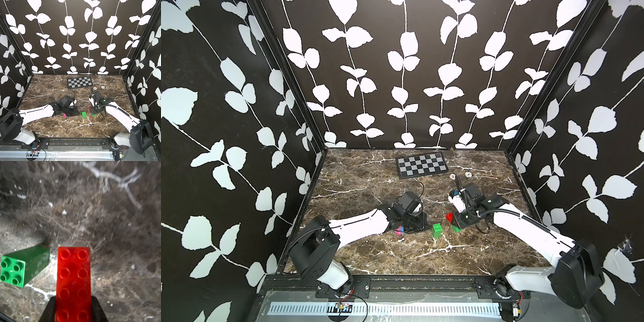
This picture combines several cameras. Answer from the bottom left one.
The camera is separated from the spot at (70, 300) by 81mm.
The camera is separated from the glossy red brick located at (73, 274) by 86mm.
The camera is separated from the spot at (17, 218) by 179mm.
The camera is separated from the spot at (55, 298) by 85mm.
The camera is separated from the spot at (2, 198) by 177mm.
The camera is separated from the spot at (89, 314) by 79mm.
